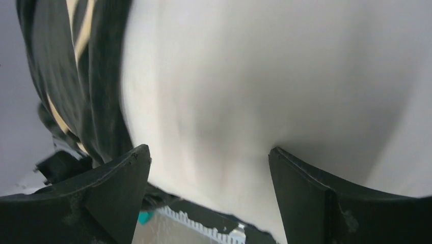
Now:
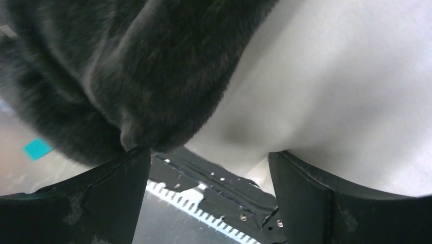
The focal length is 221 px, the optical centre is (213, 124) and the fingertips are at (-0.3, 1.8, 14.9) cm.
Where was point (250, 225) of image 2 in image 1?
out of view
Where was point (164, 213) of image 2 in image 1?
out of view
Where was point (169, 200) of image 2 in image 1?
[225, 243]
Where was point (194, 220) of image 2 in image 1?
out of view
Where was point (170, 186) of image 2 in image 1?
[221, 230]
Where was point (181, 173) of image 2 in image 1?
[223, 217]
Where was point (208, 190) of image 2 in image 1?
[246, 228]
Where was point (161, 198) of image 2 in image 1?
[219, 242]
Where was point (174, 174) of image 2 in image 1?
[219, 219]
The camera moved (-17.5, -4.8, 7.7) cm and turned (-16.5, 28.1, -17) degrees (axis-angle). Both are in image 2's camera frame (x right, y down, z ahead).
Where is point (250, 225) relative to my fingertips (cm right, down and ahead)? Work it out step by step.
In image 1: out of view, so can't triangulate
Estimated depth ≈ 34.5 cm
Right of the camera = (x − centre x) × depth ÷ focal length = (250 − 213) × 34.5 ÷ 221 = 5.8 cm
Down from the camera = (y − centre y) × depth ÷ focal length = (225 − 124) × 34.5 ÷ 221 = 15.8 cm
Offset = (right, down, depth) − fingertips = (5.8, 15.8, 34.5) − (-0.3, 1.8, 14.9) = (6.1, 14.0, 19.6) cm
Between the fingers? no
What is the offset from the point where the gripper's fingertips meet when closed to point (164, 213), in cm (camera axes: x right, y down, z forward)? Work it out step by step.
In image 1: out of view, so can't triangulate
Estimated depth ≈ 36.7 cm
Right of the camera = (x − centre x) × depth ÷ focal length = (164 − 213) × 36.7 ÷ 221 = -8.1 cm
Down from the camera = (y − centre y) × depth ÷ focal length = (213 − 124) × 36.7 ÷ 221 = 14.8 cm
Offset = (right, down, depth) − fingertips = (-8.1, 14.8, 36.7) − (-0.3, 1.8, 14.9) = (-7.8, 13.0, 21.8) cm
Between the fingers? no
